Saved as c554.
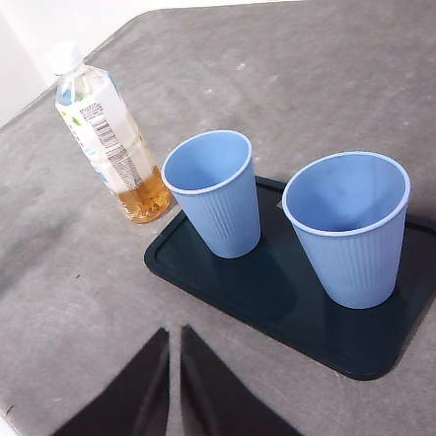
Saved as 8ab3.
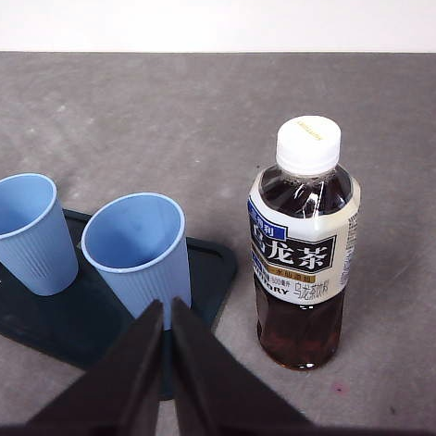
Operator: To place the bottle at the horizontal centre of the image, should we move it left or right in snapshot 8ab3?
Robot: Left
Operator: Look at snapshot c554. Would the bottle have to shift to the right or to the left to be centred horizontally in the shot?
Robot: Right
